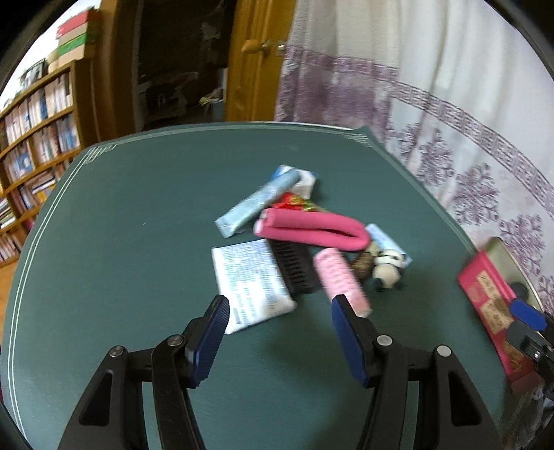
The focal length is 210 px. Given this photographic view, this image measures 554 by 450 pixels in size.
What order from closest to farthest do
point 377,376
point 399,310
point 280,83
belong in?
point 377,376
point 399,310
point 280,83

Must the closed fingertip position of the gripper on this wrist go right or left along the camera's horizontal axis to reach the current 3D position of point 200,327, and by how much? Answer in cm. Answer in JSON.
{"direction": "left", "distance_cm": 3.4}

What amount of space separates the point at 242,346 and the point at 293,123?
22.11 inches

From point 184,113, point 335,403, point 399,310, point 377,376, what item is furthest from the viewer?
point 184,113

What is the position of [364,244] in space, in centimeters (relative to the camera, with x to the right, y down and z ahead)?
(9.3, 0.3, 22.4)

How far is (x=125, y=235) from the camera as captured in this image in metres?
0.211

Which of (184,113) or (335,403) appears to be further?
(184,113)

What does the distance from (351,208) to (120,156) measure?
1.451 feet

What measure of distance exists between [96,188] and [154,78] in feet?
10.344

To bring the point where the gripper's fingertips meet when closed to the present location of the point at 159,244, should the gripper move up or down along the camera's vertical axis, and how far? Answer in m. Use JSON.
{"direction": "up", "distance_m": 0.031}

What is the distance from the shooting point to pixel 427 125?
1.189 ft

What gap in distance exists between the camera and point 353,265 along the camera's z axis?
8.27 inches

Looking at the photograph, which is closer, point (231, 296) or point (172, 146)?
point (231, 296)

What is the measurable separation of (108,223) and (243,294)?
206 mm

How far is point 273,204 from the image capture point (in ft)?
0.773

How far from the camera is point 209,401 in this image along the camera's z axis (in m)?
0.125

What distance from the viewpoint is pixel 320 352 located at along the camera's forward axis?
166mm

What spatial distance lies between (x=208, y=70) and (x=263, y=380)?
3606 mm

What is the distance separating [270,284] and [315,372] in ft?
0.284

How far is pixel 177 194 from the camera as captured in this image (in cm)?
27.2

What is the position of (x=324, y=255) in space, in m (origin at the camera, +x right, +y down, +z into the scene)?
(0.044, 0.013, 0.208)

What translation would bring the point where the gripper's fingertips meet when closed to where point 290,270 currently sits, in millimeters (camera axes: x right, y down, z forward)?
(11, -7, 75)

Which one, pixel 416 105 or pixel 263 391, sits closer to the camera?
pixel 263 391

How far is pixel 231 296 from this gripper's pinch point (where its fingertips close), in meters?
0.062

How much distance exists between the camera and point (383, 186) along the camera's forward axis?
375 millimetres

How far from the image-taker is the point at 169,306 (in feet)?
0.562

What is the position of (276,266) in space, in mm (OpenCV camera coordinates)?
(-3, 23, 200)
